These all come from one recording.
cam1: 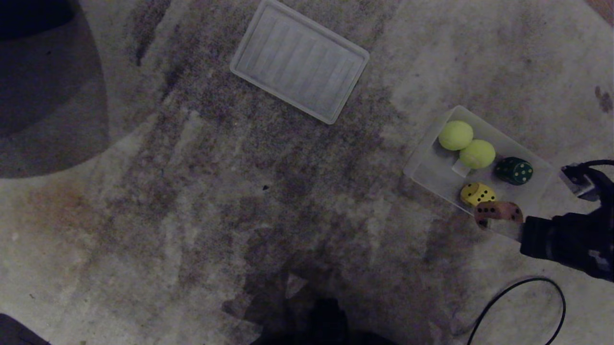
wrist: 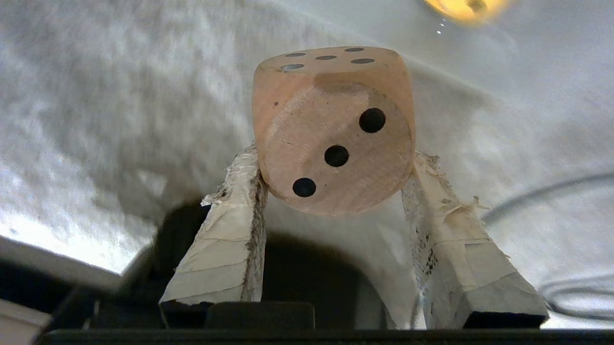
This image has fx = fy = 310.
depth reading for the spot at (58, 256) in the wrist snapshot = 849 mm
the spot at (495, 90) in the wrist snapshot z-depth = 265 mm
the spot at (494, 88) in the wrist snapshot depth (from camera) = 263 mm
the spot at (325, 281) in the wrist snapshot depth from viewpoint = 496 mm
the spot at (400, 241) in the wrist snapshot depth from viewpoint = 449 mm
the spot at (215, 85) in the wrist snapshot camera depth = 325 mm
